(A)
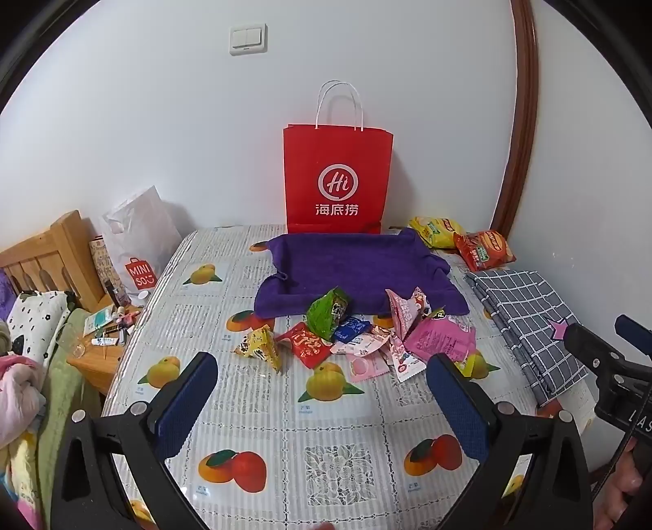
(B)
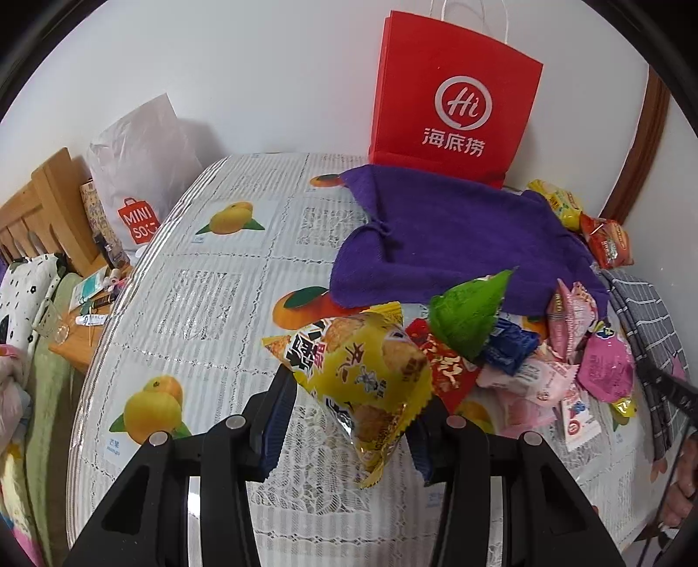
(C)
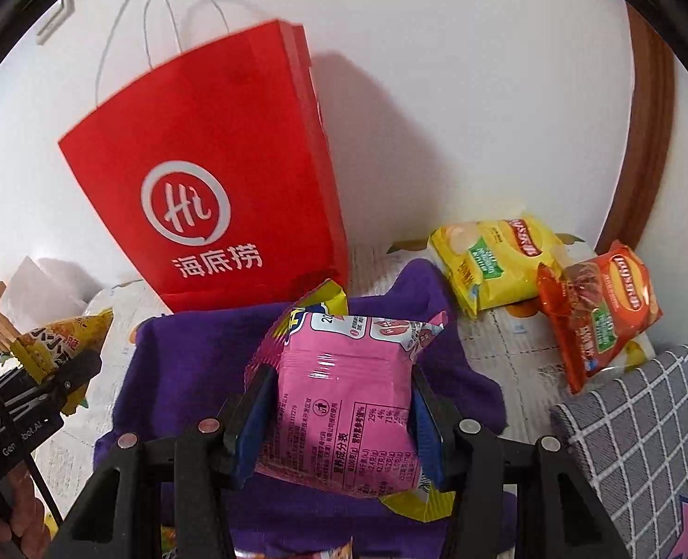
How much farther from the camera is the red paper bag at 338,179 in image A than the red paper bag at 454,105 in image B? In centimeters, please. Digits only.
22.9
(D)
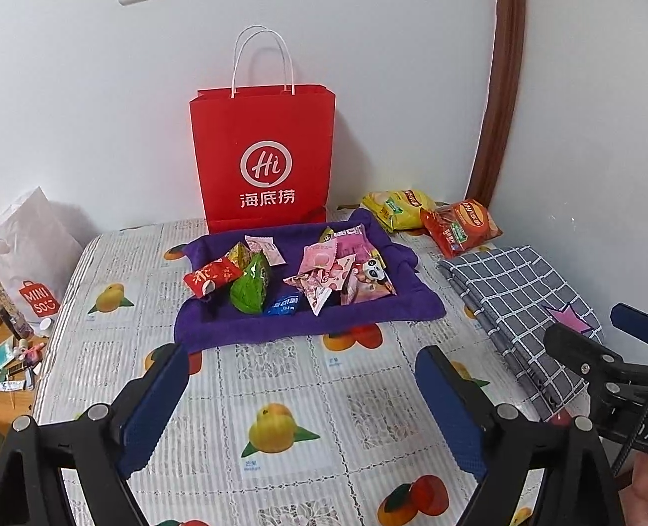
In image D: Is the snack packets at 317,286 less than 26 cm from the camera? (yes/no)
No.
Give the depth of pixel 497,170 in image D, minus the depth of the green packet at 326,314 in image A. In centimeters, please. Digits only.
35.3
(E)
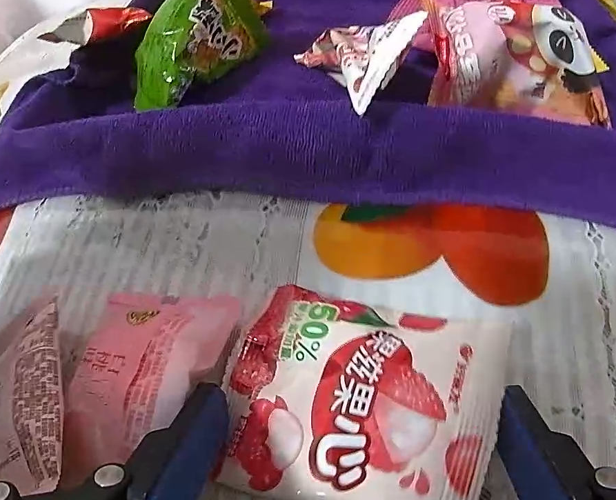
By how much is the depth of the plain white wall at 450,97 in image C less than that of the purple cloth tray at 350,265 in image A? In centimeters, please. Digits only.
27.3
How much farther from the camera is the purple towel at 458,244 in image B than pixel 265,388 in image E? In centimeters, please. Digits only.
18.7
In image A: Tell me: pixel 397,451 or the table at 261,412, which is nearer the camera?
pixel 397,451
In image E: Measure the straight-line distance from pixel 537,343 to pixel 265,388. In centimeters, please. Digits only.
8.4
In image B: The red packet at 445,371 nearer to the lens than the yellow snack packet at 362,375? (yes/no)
No.
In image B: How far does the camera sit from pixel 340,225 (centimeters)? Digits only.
30.3
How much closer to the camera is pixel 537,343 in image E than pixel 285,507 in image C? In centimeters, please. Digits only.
4.6
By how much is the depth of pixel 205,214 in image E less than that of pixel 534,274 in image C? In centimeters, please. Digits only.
9.3
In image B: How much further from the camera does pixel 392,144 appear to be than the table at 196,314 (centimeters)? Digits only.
11.3
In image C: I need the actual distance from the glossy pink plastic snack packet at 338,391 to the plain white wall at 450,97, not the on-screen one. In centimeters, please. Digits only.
31.0
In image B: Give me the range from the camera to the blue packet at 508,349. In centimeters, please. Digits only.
18.1
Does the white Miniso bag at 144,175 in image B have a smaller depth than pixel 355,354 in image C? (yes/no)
No.
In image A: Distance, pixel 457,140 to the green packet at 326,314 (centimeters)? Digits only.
61.3
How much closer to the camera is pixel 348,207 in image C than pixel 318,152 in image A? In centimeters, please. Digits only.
10.5
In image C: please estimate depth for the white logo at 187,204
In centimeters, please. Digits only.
20.1
